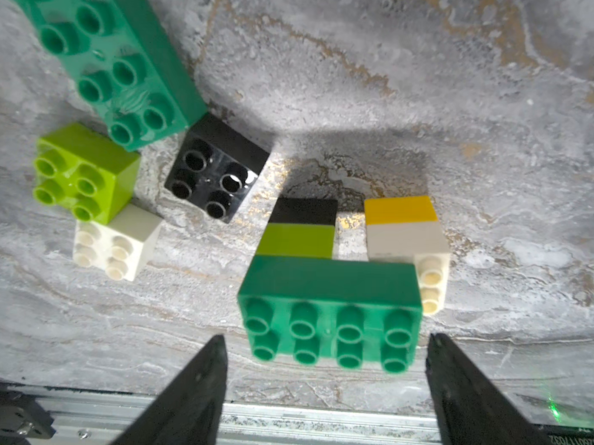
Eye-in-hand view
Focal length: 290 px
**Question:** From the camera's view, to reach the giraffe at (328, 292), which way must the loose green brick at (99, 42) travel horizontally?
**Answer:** right

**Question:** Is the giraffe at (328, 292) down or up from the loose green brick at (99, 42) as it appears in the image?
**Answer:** down

